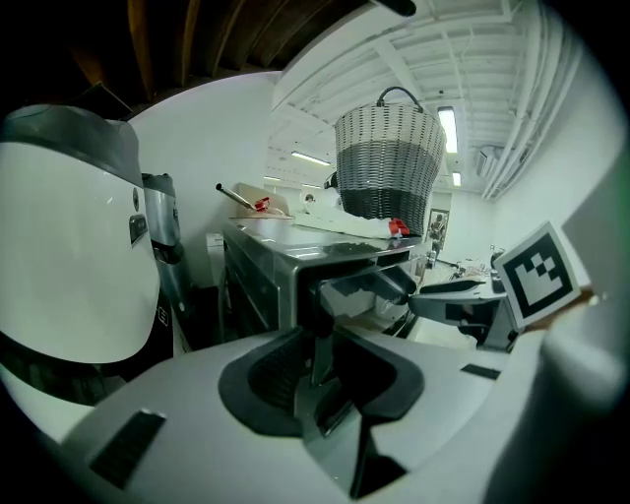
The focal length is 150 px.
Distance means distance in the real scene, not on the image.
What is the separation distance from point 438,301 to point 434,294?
0.72 inches

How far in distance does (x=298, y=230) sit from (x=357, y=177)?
0.327 meters

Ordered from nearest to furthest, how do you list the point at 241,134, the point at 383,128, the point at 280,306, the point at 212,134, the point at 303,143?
the point at 280,306 → the point at 383,128 → the point at 212,134 → the point at 241,134 → the point at 303,143

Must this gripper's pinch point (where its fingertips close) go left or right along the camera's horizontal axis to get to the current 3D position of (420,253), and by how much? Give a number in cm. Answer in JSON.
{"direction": "right", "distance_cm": 20.6}

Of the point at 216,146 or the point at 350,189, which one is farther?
the point at 216,146

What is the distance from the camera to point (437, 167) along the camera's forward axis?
1.330ft

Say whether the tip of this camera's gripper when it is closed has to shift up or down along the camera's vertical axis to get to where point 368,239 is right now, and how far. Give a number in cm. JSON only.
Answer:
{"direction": "up", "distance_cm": 7.5}

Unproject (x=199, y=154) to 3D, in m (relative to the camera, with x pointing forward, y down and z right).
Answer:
(0.940, -0.851, -0.988)

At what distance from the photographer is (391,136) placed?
0.344 metres

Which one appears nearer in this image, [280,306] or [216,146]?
[280,306]

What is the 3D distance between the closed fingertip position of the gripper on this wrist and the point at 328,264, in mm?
46

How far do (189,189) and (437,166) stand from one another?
164.5cm

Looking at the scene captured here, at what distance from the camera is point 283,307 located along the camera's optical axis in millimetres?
128

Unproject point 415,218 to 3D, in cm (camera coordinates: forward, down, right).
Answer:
(43.2, -11.7, 33.6)

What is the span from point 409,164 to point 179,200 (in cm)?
156.0

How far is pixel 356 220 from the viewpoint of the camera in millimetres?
351

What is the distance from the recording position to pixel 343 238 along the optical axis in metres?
0.230

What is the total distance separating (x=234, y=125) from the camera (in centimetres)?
103.7

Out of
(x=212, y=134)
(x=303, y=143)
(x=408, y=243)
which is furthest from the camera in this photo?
(x=303, y=143)

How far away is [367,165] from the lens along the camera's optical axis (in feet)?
1.344

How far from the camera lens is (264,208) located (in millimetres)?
883

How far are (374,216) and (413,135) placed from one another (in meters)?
0.285

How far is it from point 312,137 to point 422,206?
3.399 m

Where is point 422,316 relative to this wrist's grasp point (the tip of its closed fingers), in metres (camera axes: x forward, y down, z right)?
(0.047, 0.027, 0.129)

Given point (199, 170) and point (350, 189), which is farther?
point (199, 170)

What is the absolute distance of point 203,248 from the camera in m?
1.227

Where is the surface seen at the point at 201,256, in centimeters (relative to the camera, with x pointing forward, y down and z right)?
(122.9, 3.1, -109.0)
